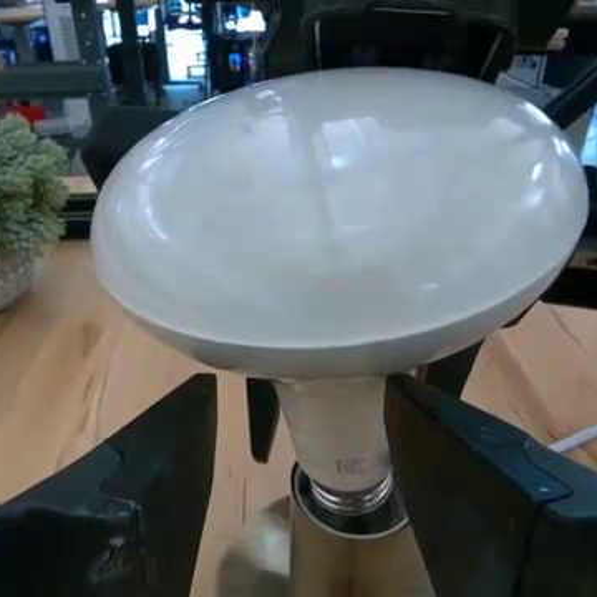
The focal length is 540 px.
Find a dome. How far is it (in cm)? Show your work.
Location: (352, 191)
Opposite edges: (91, 237), (588, 208)
Apparent span = sqrt((588 - 91)^2 + (237 - 208)^2) = 498 px
True span: about 8.7 cm
Distance from the camera = focal length * true span / apparent span = 540 * 8.7 / 498 = 9.4 cm
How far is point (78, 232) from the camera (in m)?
0.51
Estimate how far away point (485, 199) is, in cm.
8.5
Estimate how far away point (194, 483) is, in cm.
8.0
